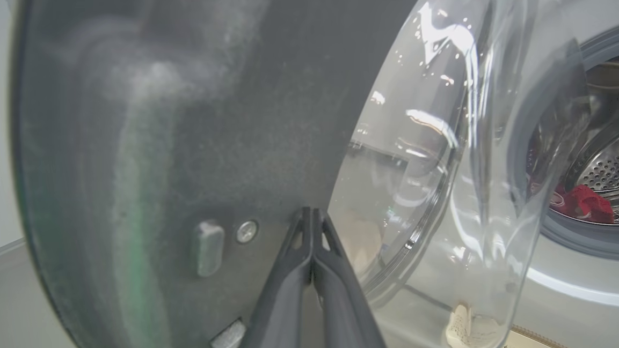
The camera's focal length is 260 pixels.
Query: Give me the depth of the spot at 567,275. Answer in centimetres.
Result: 39.1 cm
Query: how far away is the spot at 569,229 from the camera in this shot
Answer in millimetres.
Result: 372 mm
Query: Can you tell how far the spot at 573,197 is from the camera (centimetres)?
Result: 41.0 cm
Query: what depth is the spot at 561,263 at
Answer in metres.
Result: 0.392 m
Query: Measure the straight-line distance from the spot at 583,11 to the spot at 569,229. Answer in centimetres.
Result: 30.3 cm
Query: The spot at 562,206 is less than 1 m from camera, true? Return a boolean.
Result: true
